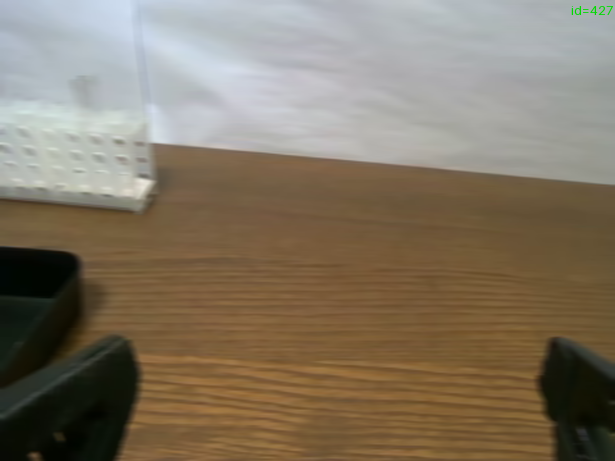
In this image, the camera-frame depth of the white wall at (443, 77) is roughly 22 inches.
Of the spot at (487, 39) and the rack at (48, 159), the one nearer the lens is the rack at (48, 159).
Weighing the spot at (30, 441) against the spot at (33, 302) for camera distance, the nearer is the spot at (30, 441).
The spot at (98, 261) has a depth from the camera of 15 inches.
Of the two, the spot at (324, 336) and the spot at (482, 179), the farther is the spot at (482, 179).
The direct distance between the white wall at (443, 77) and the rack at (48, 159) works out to 19 inches.
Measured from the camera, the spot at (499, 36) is 21 inches away.
